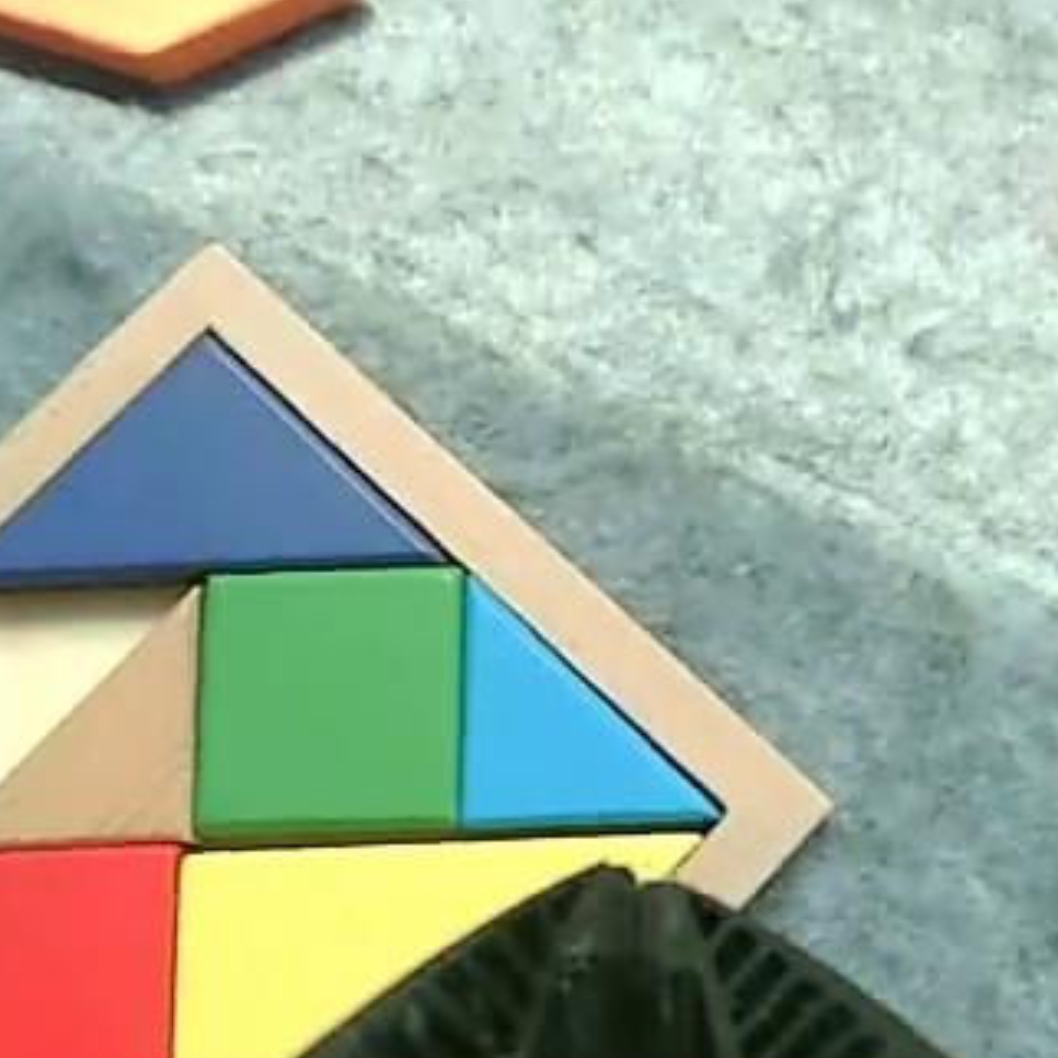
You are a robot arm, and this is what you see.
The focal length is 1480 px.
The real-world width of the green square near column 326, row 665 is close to 3.5 centimeters.
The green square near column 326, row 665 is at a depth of 19.8 centimeters.
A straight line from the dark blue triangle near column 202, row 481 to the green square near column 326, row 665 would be 3.2 centimeters long.
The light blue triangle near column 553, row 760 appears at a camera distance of 19.5 centimeters.
